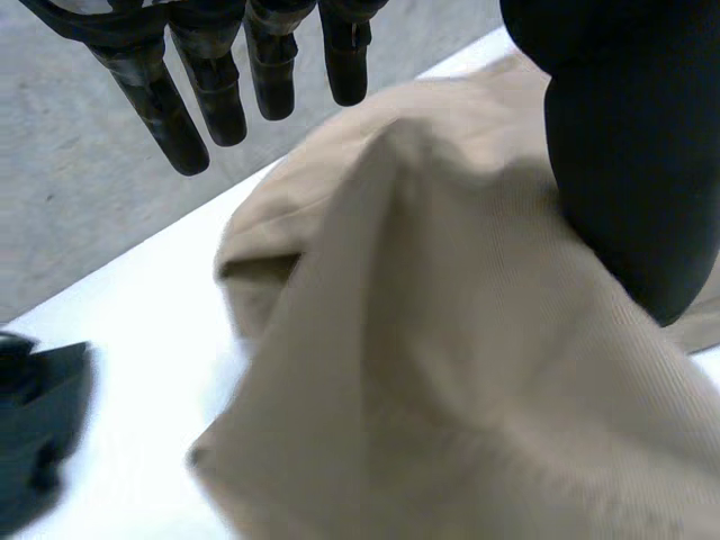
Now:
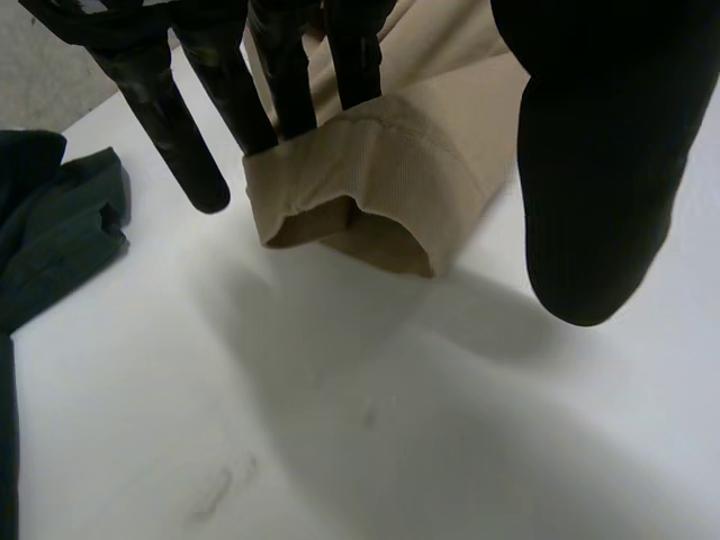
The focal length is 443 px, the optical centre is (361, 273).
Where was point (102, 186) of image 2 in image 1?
[57, 404]
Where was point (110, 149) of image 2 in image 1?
[85, 344]
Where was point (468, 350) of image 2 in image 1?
out of view
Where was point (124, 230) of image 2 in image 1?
[63, 466]
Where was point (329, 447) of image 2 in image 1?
out of view
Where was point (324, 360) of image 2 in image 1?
out of view
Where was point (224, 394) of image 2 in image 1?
out of view
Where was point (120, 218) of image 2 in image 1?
[66, 448]
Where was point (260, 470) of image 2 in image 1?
out of view
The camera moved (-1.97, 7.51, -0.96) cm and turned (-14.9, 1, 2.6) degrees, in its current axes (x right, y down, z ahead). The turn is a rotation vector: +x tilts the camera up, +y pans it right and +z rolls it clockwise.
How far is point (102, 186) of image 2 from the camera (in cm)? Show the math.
Same point in image 1: (57, 404)
Lens distortion: small
Without the rotation = (57, 404) rotated by (14.9, -1, -2.6) degrees = (63, 299)
Shift in y = 299 - 186 = 113 px
Pixels from centre = 299 - 273 = 26 px
Depth = (focal length * move down - pixels from centre * move ahead) / shift = (443 * 7.51 - 26 * (-0.96)) / 113 = (3326.93 - (-24.96)) / 113 = 3351.89 / 113 = 29.7 cm
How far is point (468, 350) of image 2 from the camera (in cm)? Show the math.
Same point in image 1: out of view, so can't triangulate
Depth by eye ≈ 13.0 cm
